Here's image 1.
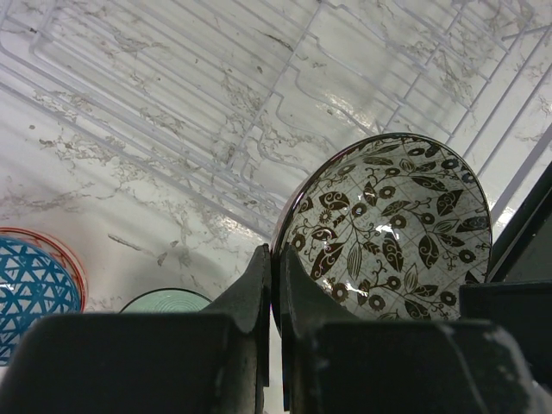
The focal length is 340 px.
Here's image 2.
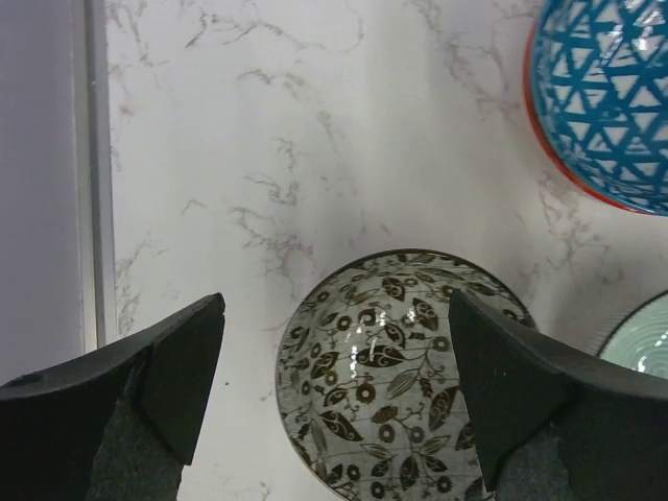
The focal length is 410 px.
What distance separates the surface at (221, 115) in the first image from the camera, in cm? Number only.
32.4
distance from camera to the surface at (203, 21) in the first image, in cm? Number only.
30.7
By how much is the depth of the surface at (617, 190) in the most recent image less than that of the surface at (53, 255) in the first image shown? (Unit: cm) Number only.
10.7
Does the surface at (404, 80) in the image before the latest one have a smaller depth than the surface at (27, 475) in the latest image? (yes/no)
no
